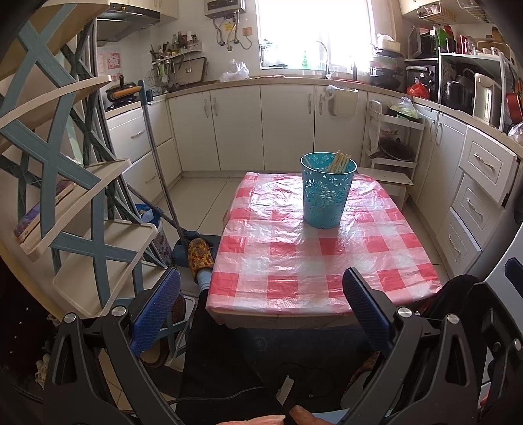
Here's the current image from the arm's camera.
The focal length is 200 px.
The slick red-checked plastic tablecloth at (294, 259) sits 413 millimeters from the camera.
In this photo, of the perforated turquoise plastic bucket at (328, 190) and the mop handle at (157, 164), the more distant one is the mop handle.
Width-wise, the perforated turquoise plastic bucket at (328, 190) comes in at 110 millimeters.
